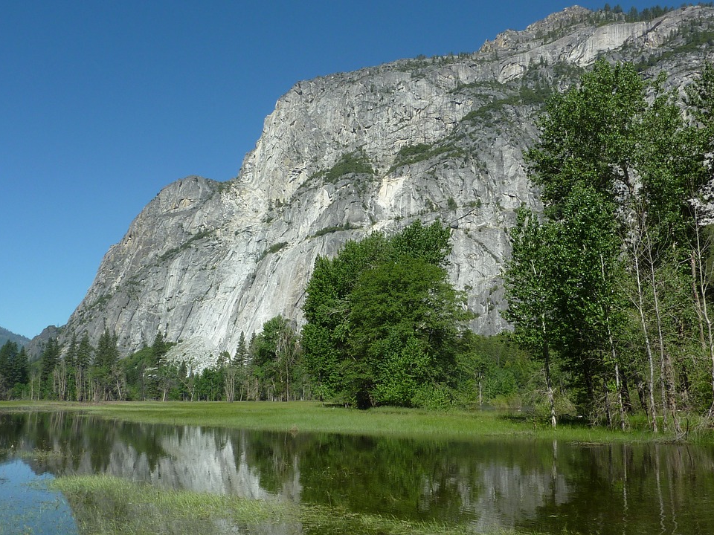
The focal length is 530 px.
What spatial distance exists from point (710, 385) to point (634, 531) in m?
23.2

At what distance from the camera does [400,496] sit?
15121 mm

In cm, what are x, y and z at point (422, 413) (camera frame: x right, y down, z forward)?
(539, 1195, 4317)

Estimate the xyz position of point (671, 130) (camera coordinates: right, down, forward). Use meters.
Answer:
(17.40, -7.59, 29.04)

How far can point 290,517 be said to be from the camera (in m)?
13.0

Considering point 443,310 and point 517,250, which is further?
point 443,310

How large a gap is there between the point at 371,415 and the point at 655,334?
76.0 feet

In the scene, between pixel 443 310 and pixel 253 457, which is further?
pixel 443 310

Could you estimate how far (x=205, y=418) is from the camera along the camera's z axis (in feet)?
171

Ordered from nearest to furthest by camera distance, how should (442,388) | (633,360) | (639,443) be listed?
(639,443)
(633,360)
(442,388)

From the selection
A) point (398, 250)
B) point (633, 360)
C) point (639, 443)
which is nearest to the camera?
point (639, 443)

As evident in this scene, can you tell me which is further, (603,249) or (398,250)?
(398,250)

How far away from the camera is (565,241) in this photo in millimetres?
29258

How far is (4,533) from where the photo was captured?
1220 cm

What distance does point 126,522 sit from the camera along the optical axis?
12696 mm

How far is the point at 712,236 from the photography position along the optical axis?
1168 inches

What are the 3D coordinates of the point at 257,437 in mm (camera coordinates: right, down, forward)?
(-6402, 10993, 34321)

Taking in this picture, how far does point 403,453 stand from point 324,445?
19.2 feet

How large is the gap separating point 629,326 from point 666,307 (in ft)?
6.70

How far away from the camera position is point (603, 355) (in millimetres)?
30355

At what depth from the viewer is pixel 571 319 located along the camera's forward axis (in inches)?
1172

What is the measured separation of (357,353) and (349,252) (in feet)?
48.0

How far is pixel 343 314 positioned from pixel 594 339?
31.2 m
